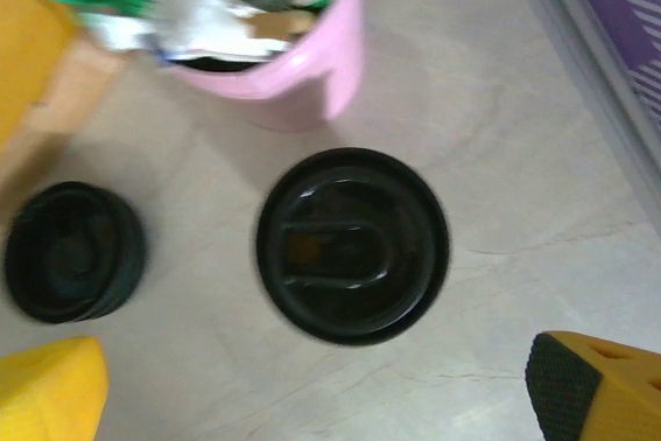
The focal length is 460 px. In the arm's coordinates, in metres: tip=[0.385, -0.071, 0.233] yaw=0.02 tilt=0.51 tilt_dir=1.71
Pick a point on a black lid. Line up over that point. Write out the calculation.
Black lid: pixel (353, 243)
Where the gripper would land: (333, 281)
Error right in the image ≈ 0.008 m
Error up in the image ≈ 0.016 m
Image right, in the arm's axes = (cos(yaw), sin(yaw)) = (cos(0.02), sin(0.02)) = (1.000, 0.020)
Image up, in the arm's axes = (-sin(yaw), cos(yaw)) = (-0.020, 1.000)
Move = error right × image right + error up × image up = 0.008 × (1.000, 0.020) + 0.016 × (-0.020, 1.000) = (0.008, 0.016) m
New position = tip + move = (0.385, -0.071) + (0.008, 0.016) = (0.393, -0.055) m
Length of the move = √(0.008² + 0.016²) = 0.018 m
Lined up before moving (within 0.02 m)? 0.018 < 0.02, so yes
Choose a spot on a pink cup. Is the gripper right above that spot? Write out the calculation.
Pink cup: pixel (299, 91)
Where the gripper would land: (333, 281)
Error right in the image ≈ -0.015 m
Error up in the image ≈ 0.085 m
Image right, in the arm's axes = (cos(yaw), sin(yaw)) = (cos(0.02), sin(0.02)) = (1.000, 0.020)
Image up, in the arm's axes = (-sin(yaw), cos(yaw)) = (-0.020, 1.000)
Move = error right × image right + error up × image up = -0.015 × (1.000, 0.020) + 0.085 × (-0.020, 1.000) = (-0.017, 0.085) m
New position = tip + move = (0.385, -0.071) + (-0.017, 0.085) = (0.368, 0.014) m
Length of the move = √((-0.017)² + 0.085²) = 0.087 m
Lined up (within 0.02 m)? 0.087 ≥ 0.02, so no
